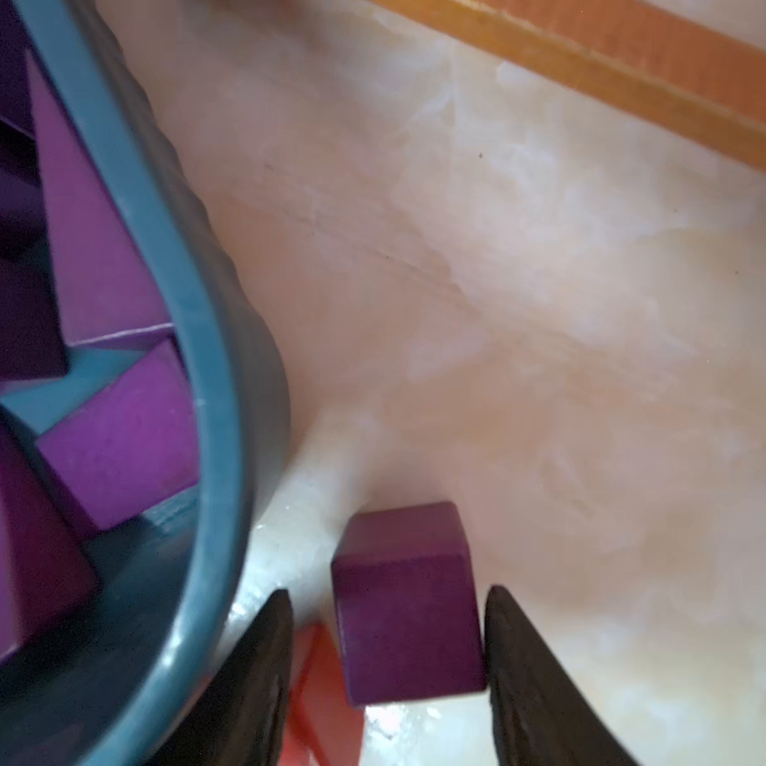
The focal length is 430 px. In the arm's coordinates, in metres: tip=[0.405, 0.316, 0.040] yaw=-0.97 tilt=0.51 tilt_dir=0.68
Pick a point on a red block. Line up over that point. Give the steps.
Red block: at (318, 703)
Where the gripper would land: (385, 614)
Error right in the image ≈ -0.015 m
Error up in the image ≈ -0.020 m
Image right, in the arm's axes = (cos(yaw), sin(yaw)) = (cos(-0.97), sin(-0.97)) = (0.565, -0.825)
Image up, in the arm's axes = (-sin(yaw), cos(yaw)) = (0.825, 0.565)
Move = error right × image right + error up × image up = -0.015 × (0.565, -0.825) + (-0.020) × (0.825, 0.565) = (-0.025, 0.001) m
Target = tip + move = (0.405, 0.316) + (-0.025, 0.001) = (0.380, 0.317) m
Distance to move = √((-0.025)² + 0.001²) = 0.025 m
Lined up before moving (within 0.02 m)? 0.025 ≥ 0.02, so no
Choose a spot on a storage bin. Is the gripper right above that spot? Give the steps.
Storage bin: at (203, 317)
Where the gripper would land: (385, 614)
Error right in the image ≈ -0.021 m
Error up in the image ≈ 0.054 m
Image right, in the arm's axes = (cos(yaw), sin(yaw)) = (cos(-0.97), sin(-0.97)) = (0.565, -0.825)
Image up, in the arm's axes = (-sin(yaw), cos(yaw)) = (0.825, 0.565)
Move = error right × image right + error up × image up = -0.021 × (0.565, -0.825) + 0.054 × (0.825, 0.565) = (0.033, 0.048) m
Target = tip + move = (0.405, 0.316) + (0.033, 0.048) = (0.438, 0.364) m
Distance to move = √(0.033² + 0.048²) = 0.058 m
Lined up (within 0.02 m)? 0.058 ≥ 0.02, so no
